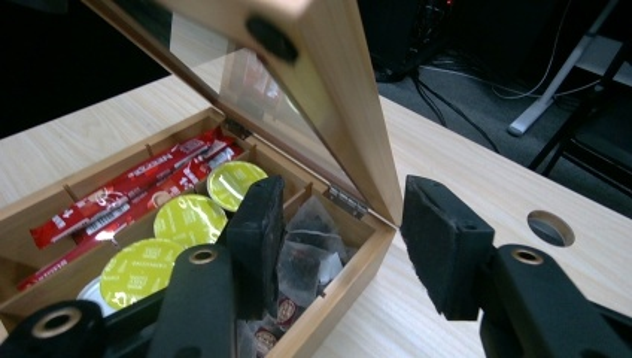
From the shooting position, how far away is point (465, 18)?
5.958 ft

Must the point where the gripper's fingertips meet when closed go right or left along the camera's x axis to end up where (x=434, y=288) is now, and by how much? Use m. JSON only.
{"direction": "right", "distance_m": 0.020}

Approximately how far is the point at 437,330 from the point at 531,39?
1.619m

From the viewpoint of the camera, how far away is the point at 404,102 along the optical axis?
1.665m

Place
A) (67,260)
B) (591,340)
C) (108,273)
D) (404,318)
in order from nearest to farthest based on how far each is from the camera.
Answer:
1. (591,340)
2. (108,273)
3. (67,260)
4. (404,318)

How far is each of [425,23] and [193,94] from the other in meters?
1.588

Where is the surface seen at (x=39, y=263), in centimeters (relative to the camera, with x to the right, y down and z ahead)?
(-22.9, 7.0, 26.7)

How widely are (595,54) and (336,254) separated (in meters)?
1.898

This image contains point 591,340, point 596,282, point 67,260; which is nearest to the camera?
point 591,340

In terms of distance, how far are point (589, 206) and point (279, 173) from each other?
0.384 meters

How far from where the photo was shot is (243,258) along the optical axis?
0.231 feet

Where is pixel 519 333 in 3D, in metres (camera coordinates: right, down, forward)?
(0.034, 0.026, 0.053)

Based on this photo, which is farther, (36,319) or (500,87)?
(500,87)

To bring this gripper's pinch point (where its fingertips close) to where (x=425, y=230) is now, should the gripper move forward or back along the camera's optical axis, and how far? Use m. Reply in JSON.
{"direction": "back", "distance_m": 0.030}

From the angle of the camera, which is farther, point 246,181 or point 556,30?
point 556,30

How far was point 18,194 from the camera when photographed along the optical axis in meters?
0.334

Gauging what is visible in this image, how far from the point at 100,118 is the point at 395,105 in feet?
1.379

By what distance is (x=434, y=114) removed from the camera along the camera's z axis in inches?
63.67

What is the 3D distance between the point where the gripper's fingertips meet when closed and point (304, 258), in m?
0.137

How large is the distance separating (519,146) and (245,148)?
1.578 m

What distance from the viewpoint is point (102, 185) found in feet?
0.887

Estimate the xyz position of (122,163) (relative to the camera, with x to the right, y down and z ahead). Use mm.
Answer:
(-168, -13, 281)

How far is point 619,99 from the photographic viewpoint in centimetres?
100.7

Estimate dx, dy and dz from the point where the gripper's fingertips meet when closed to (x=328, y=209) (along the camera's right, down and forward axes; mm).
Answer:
(2, 20, 164)

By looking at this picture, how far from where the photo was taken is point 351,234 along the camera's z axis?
27.0 cm

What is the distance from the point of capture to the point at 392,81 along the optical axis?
1794 millimetres

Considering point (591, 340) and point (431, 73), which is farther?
point (431, 73)
